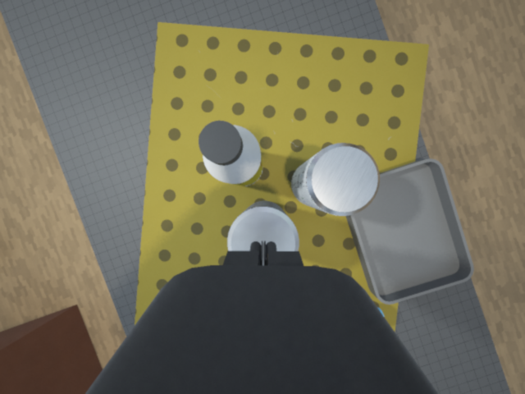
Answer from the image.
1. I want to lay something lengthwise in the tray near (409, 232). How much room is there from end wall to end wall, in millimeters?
approximately 169 mm
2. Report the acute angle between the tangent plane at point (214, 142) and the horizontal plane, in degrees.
approximately 0°
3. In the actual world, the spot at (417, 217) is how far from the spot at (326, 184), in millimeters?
approximately 208 mm
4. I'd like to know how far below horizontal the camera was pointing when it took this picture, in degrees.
approximately 88°
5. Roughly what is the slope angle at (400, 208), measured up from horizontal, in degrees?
approximately 0°
